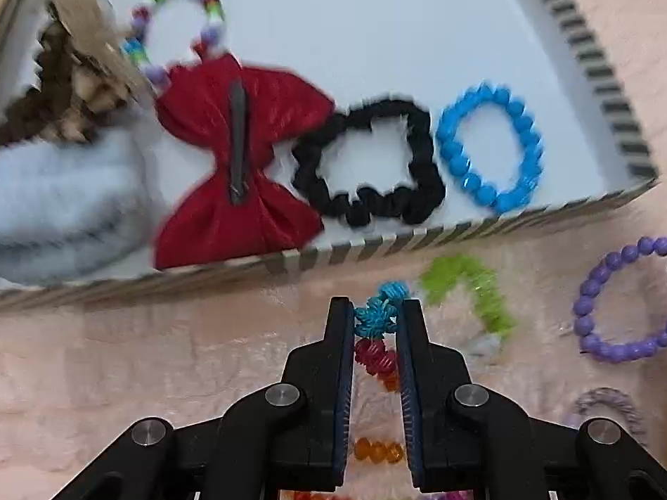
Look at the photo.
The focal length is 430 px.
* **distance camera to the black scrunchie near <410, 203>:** 18 cm.
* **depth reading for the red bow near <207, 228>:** 15 cm.
